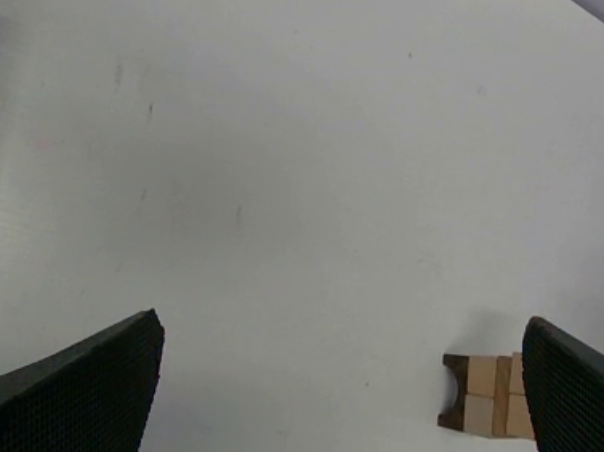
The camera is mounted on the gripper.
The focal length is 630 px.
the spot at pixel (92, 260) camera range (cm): 38.5
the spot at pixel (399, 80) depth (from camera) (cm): 51.2
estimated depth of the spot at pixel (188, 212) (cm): 41.6
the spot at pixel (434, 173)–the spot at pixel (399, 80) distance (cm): 8.2
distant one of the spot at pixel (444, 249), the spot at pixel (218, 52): spot at pixel (444, 249)
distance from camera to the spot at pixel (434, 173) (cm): 52.2
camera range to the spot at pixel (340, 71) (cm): 48.4
